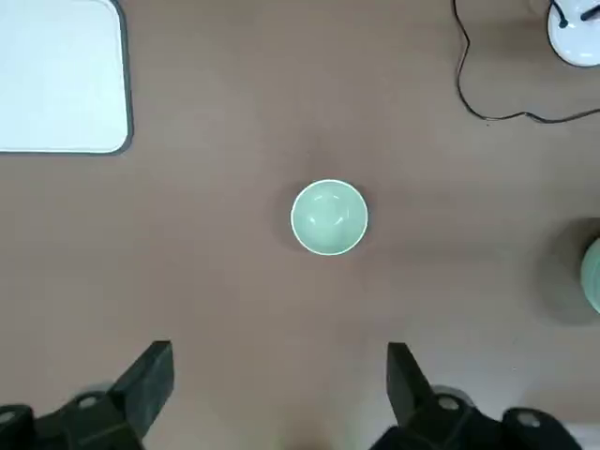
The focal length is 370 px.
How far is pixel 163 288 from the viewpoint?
2.125ft

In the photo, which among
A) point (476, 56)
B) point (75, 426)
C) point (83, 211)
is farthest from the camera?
point (83, 211)

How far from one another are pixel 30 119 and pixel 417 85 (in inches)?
24.84

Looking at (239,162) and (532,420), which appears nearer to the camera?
(532,420)

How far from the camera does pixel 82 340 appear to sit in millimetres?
666

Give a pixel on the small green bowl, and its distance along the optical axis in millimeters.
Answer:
(330,217), 611 millimeters

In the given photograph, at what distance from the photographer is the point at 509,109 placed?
591mm

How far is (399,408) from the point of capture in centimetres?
12.1

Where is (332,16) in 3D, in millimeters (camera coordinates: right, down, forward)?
(48, -334, 565)

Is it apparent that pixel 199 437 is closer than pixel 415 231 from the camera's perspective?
No

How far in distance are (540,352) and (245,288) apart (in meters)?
0.561

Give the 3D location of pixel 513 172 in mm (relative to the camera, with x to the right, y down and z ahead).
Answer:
(358, -97, 611)

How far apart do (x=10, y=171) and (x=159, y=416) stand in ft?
1.694

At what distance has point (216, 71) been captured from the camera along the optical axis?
1.902ft

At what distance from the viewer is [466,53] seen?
1.889ft

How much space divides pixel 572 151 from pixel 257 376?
0.678 m

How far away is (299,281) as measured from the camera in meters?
0.647

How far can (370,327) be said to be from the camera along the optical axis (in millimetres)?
663
